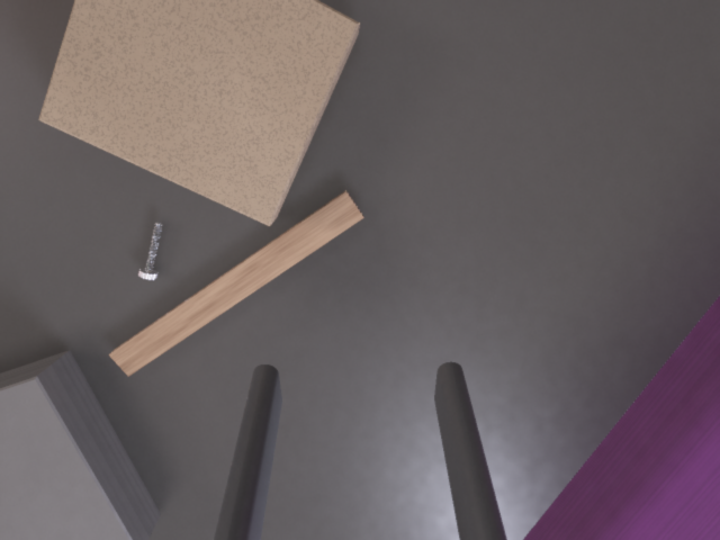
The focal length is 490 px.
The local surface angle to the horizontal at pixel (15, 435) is 0°.
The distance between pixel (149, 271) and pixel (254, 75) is 0.09 m.
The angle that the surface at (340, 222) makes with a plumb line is 90°.
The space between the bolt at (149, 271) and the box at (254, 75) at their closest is 0.02 m.
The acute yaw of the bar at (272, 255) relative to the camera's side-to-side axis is 34°.
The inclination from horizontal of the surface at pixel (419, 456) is 0°.
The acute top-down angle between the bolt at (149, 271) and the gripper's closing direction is 72°.
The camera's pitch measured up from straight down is 16°.
